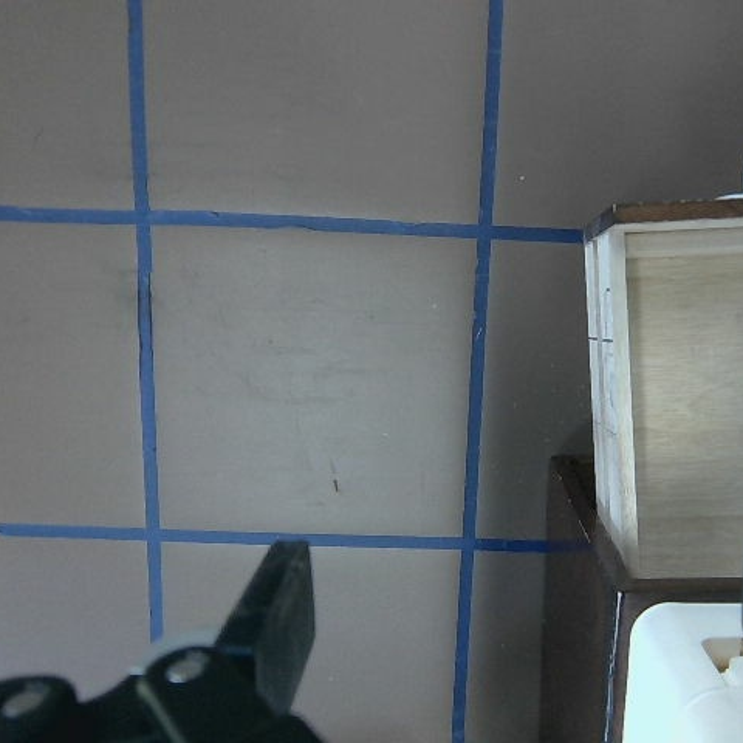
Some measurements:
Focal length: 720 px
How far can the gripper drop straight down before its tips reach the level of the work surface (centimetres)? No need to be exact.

37 cm.

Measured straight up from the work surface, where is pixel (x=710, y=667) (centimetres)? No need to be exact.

26 cm.

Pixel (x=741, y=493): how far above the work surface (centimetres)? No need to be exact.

13 cm.

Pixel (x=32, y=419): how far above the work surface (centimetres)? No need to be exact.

0 cm.

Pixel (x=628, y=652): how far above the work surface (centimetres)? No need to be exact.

21 cm.

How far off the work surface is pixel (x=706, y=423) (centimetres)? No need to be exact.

12 cm.

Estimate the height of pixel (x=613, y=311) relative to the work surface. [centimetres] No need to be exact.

16 cm.

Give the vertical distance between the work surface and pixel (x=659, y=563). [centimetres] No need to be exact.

13 cm.

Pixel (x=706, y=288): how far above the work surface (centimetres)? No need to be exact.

11 cm.

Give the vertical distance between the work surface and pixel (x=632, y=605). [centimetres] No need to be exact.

21 cm.

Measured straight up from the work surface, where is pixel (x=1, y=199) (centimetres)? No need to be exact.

0 cm.

